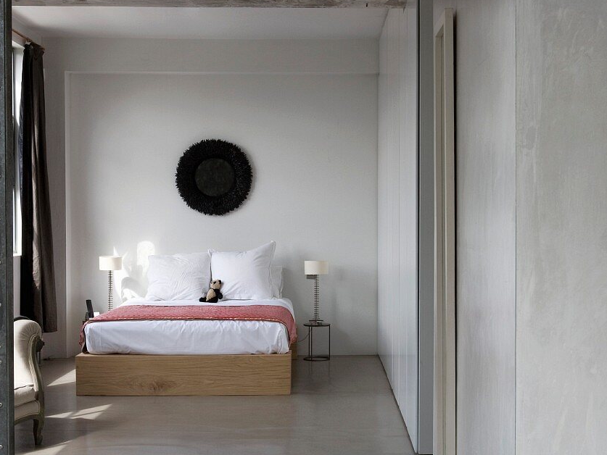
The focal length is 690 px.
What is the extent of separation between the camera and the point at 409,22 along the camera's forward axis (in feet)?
13.9

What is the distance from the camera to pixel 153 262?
21.9 feet

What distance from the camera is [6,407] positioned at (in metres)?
2.43

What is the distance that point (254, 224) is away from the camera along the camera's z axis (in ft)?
23.0

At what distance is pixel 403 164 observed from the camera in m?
4.64

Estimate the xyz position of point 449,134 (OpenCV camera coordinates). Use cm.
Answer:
(54, -34, 251)

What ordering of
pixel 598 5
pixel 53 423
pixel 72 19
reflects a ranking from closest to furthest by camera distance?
pixel 598 5
pixel 53 423
pixel 72 19

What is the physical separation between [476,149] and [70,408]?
3974 mm

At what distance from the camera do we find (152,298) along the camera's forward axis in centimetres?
646

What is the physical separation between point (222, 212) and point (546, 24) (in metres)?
5.51

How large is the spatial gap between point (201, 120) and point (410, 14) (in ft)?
10.6

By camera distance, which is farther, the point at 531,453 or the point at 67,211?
the point at 67,211

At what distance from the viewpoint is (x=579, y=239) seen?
1667mm

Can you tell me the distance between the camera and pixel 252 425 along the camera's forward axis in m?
4.60

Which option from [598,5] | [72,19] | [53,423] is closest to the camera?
[598,5]

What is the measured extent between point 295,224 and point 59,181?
2350 millimetres

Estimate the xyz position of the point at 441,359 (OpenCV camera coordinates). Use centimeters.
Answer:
(55, 53, 270)

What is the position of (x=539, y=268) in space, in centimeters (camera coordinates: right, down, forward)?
(58, 10, 166)

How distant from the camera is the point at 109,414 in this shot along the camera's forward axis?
489 cm

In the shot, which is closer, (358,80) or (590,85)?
(590,85)

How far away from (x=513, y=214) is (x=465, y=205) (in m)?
0.61

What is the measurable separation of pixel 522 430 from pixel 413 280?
8.01 feet

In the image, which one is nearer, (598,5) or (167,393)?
(598,5)
